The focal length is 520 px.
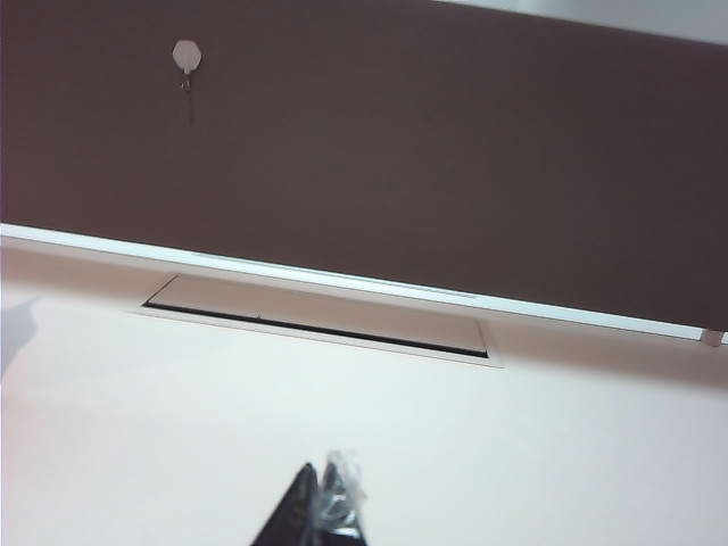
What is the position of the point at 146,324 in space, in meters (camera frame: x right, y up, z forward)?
(-0.222, -0.053, 0.514)

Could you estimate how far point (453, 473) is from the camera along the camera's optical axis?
0.376 meters

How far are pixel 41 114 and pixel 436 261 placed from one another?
1.639ft

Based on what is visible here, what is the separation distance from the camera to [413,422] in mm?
427

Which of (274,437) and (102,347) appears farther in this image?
(102,347)

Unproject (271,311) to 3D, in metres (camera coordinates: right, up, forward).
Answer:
(-0.111, -0.044, 0.577)

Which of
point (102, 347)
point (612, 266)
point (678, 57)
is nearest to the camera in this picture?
point (102, 347)

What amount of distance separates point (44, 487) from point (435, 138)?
1.587 feet

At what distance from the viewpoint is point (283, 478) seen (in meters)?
0.349

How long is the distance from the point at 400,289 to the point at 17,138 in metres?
0.497

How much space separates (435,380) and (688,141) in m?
0.398

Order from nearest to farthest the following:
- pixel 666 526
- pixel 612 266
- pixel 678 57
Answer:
pixel 666 526, pixel 678 57, pixel 612 266

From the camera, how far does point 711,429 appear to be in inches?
18.92

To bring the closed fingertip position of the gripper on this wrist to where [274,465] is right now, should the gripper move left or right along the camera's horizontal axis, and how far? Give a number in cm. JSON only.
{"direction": "left", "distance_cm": 5.7}

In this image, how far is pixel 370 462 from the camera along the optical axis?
1.232ft

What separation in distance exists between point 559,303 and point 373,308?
24.1cm

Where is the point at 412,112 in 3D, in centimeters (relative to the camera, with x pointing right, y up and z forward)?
(4.7, 18.0, 58.6)

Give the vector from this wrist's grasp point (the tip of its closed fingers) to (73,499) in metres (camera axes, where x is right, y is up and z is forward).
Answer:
(-0.167, -0.099, 0.212)

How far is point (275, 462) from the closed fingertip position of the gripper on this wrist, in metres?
0.288

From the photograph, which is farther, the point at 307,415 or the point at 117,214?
the point at 117,214

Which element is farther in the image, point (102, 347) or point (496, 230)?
point (496, 230)

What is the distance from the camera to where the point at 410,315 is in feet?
2.031

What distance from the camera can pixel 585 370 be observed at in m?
0.556

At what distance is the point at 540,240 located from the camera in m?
0.634

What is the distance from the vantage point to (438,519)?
0.335 m

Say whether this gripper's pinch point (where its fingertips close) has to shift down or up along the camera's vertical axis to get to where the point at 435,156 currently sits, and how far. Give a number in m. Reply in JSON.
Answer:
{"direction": "up", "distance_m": 0.171}

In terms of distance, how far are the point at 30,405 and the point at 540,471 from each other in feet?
1.252
